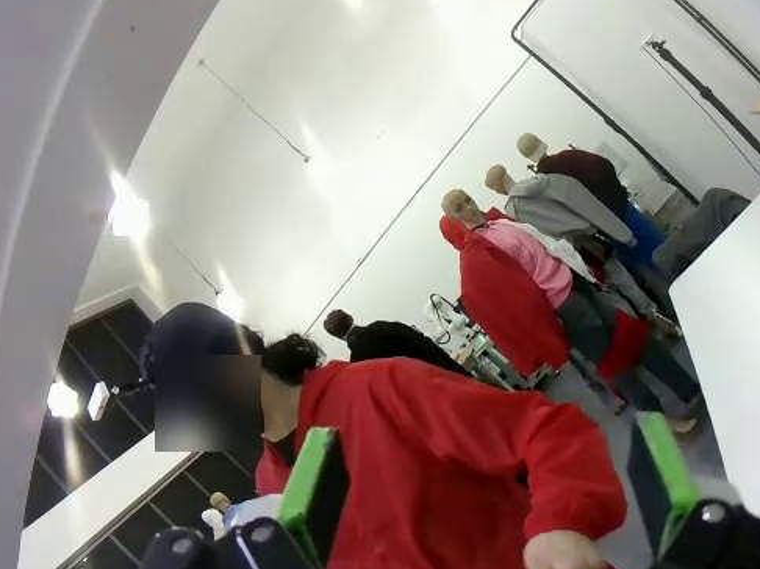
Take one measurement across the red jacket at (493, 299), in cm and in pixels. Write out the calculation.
Physical span ≈ 32.0 cm
Endpoints: (472, 318), (526, 272)
Apparent span = √((526 − 472)² + (318 − 272)²) = 71 px
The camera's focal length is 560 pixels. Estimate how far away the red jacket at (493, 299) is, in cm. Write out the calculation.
Depth = focal length × physical span ÷ apparent span = 560 × 32.0 ÷ 71 = 252.4 cm
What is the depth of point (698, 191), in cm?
331.9
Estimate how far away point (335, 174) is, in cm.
562.4
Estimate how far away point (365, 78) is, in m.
5.350
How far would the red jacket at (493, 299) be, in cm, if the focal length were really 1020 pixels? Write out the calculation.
Depth = focal length × physical span ÷ apparent span = 1020 × 32.0 ÷ 71 = 459.7 cm
